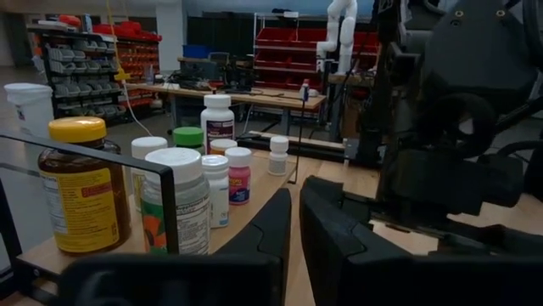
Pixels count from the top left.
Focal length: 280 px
The scene depth at point (x=203, y=206) is 25.9 cm.
Point (x=366, y=169) and point (x=68, y=240) differ in depth, and the closer of them is point (x=68, y=240).
Given point (x=158, y=219) and point (x=269, y=100), the farther one from the lens is point (x=269, y=100).
Point (x=98, y=42) lies at roughly 356.4 cm from the camera.
The camera is separated from point (x=54, y=109) by 340.5 cm.
Going straight from point (x=269, y=100) to point (x=68, y=240) covers 203.3 cm.
A straight line from point (x=158, y=219) to point (x=54, y=109) would be 417.2 cm long.
